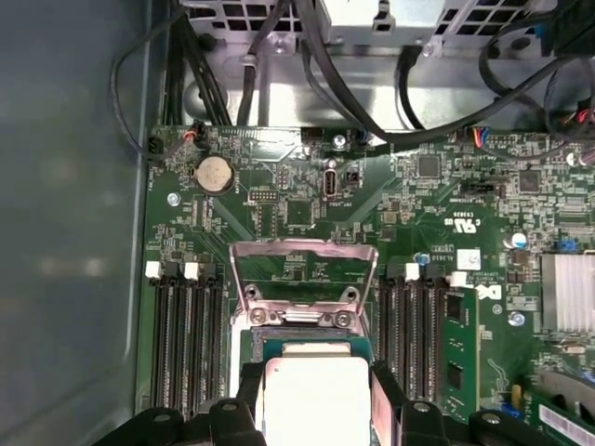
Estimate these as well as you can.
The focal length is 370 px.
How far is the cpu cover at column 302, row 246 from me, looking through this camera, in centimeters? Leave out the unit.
20.7
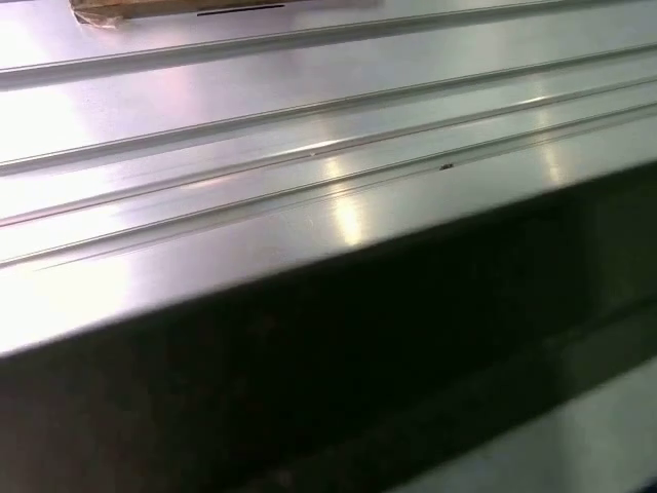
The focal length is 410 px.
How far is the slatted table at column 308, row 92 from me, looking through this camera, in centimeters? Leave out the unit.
20.6
